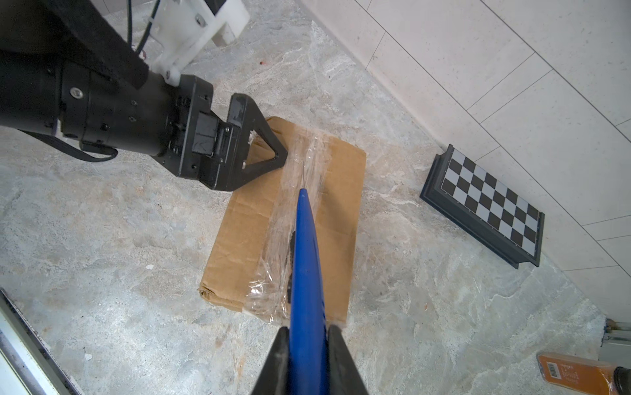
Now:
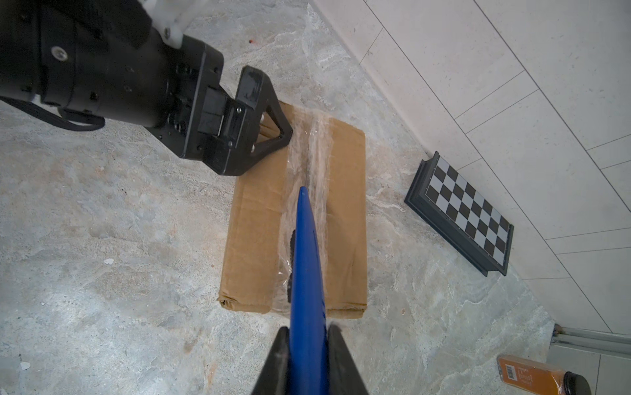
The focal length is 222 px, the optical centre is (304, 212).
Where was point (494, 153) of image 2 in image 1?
[513, 140]
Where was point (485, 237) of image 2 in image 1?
[511, 227]
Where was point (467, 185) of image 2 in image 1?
[487, 175]
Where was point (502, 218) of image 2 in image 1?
[530, 206]
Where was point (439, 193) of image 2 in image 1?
[456, 185]
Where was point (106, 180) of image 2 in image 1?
[145, 197]
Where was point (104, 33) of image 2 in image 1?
moved
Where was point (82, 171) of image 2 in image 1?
[126, 190]
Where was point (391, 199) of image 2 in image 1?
[406, 195]
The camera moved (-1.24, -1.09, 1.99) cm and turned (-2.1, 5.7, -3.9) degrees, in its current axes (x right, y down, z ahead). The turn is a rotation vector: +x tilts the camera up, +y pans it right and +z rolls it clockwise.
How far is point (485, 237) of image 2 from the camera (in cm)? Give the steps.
Match in image 1: (511, 227)
Lens distortion: small
Corrected for the turn = (511, 227) rotated by (2.1, -5.7, 3.9) degrees = (472, 230)
Shift in x = 472 − 485 = -13 px
Pixels from centre = 472 − 304 = 168 px
Depth = (focal length × move right − pixels from centre × move ahead) ÷ shift = (222 × (-1.24) − 168 × 1.99) ÷ (-13) = (-275.28 − 334.32) ÷ (-13) = -609.6 ÷ (-13) = 46.9 cm
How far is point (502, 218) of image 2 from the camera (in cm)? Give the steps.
Match in image 1: (530, 206)
Lens distortion: small
Corrected for the turn = (530, 206) rotated by (2.1, -5.7, 3.9) degrees = (489, 212)
Shift in x = 489 − 502 = -13 px
Pixels from centre = 489 − 304 = 185 px
Depth = (focal length × move right − pixels from centre × move ahead) ÷ shift = (222 × (-1.24) − 185 × 1.99) ÷ (-13) = (-275.28 − 368.15) ÷ (-13) = -643.43 ÷ (-13) = 49.5 cm
